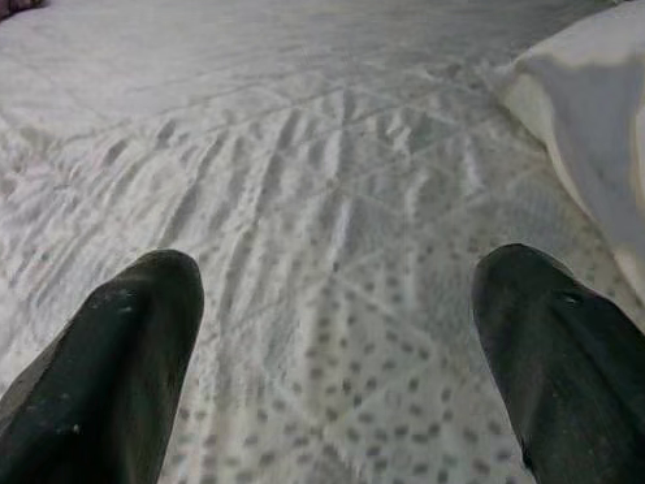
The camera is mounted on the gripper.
**Which object, point [154, 145] or point [250, 431], has more distance to the camera?**
Point [154, 145].

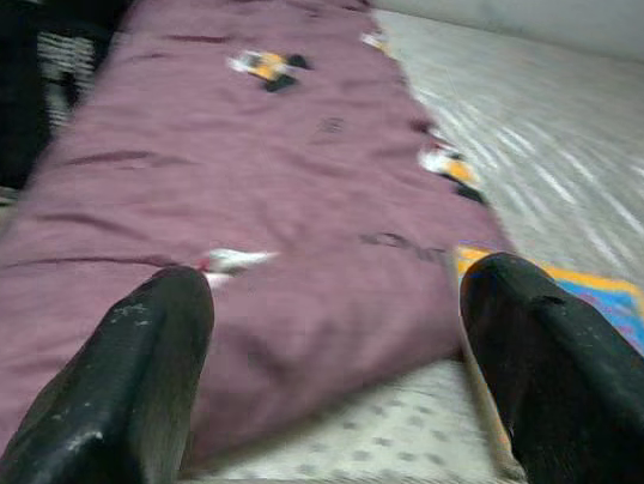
**Which object, the book at pixel [629, 313] or point [219, 380], has more distance to the camera?**
The book at pixel [629, 313].

